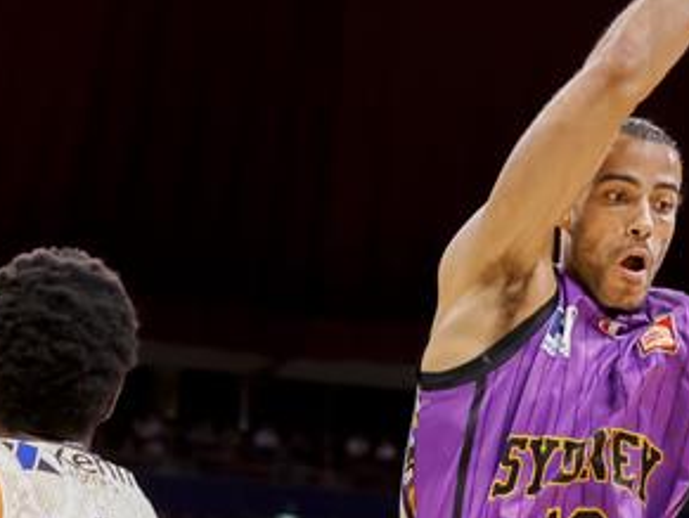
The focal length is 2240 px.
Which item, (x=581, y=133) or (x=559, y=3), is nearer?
(x=581, y=133)

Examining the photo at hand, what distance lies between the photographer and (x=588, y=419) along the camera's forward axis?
4.49m

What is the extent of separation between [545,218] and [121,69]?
2277cm

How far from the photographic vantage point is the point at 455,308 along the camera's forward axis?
4.53 meters

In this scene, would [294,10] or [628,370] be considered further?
[294,10]

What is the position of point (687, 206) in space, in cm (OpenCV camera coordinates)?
(437, -67, 2837)

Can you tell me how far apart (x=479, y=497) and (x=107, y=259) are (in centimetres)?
2341

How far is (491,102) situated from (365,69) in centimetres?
161

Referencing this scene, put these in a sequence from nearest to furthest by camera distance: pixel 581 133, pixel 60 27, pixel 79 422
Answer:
pixel 79 422, pixel 581 133, pixel 60 27

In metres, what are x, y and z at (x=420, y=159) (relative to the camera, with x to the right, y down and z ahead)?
(0.95, -1.24, 27.99)

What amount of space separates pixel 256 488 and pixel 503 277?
964 inches

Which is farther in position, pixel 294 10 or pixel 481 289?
pixel 294 10

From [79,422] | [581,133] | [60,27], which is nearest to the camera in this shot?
[79,422]

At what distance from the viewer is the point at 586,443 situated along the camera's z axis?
14.7ft

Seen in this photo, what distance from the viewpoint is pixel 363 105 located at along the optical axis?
2761 cm

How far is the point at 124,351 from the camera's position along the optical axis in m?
3.60

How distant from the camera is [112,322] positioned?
357 cm

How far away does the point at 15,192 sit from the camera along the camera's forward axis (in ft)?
89.0

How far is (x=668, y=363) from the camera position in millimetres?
4658

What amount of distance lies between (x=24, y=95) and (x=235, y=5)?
8.88 ft

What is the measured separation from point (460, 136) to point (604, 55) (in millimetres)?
23602

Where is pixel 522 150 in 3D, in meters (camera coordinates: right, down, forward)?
(0.34, -0.21, 4.32)

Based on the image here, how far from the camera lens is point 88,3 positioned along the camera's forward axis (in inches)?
1037
